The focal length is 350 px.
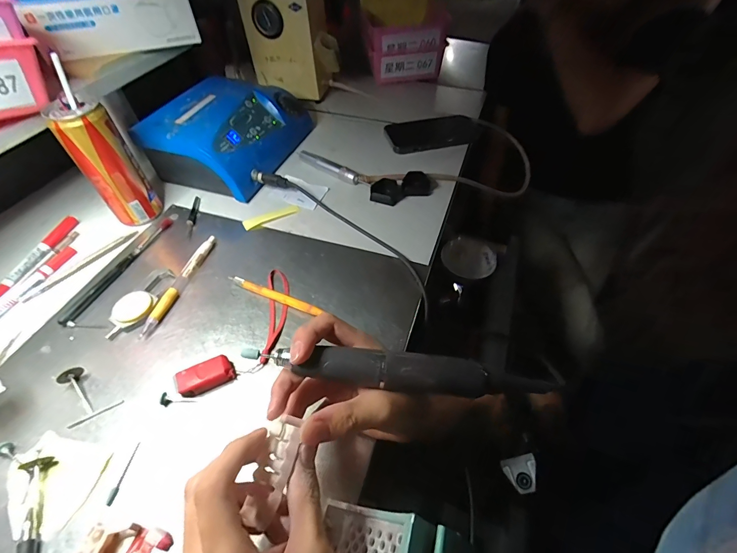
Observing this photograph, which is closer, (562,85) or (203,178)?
(203,178)

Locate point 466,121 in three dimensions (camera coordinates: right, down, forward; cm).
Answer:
(16.7, -26.5, 60.4)

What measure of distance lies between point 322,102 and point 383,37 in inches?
6.67

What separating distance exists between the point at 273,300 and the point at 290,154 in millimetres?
289

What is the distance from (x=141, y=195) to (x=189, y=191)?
0.07 metres

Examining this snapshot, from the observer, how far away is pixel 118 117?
1.692 ft

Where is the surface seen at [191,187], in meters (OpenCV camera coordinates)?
(-0.255, -0.129, 0.511)

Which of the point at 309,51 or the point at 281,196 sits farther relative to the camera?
the point at 309,51

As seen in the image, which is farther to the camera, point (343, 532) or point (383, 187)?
point (383, 187)

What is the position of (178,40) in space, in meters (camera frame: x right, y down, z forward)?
(-0.256, -0.318, 0.477)

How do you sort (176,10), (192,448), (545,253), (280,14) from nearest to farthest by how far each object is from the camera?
1. (192,448)
2. (176,10)
3. (280,14)
4. (545,253)

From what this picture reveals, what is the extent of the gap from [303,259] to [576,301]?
60.7cm

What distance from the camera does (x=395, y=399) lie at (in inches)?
9.48

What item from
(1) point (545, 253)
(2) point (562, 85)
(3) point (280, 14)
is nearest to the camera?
(3) point (280, 14)

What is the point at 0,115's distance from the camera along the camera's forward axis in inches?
13.43

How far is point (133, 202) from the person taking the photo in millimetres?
440

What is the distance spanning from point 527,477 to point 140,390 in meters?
0.34

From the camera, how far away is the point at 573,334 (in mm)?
716

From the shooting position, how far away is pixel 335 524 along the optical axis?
0.24 m

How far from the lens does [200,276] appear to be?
0.40 m

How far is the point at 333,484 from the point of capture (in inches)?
10.58

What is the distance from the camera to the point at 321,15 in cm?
60.1

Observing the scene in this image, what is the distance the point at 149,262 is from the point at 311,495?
0.35 metres
